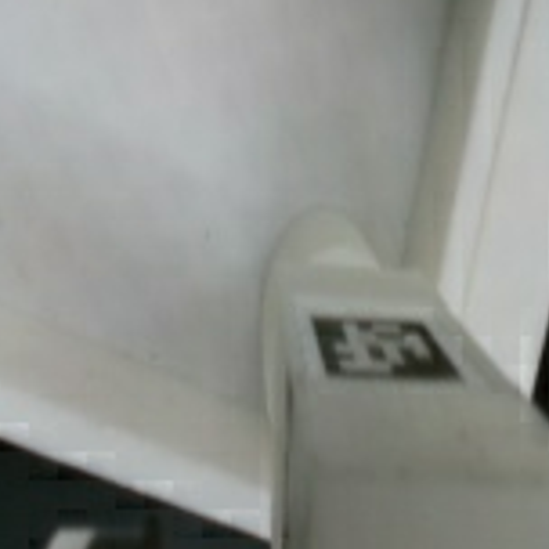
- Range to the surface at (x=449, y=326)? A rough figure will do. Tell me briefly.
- Relative to the camera, the surface at (x=449, y=326) sits at a depth of 9 cm.
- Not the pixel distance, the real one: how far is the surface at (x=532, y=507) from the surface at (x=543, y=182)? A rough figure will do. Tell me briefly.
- Straight-line distance, the surface at (x=532, y=507) to the surface at (x=543, y=182): 7 cm.
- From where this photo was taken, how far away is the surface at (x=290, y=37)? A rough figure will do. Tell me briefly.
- The surface at (x=290, y=37) is at a depth of 14 cm.
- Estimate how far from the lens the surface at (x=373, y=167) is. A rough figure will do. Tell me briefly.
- In this image, the depth of the surface at (x=373, y=167) is roughly 15 cm.
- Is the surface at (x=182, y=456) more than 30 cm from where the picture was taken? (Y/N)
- N
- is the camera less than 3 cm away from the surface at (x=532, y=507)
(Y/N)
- N
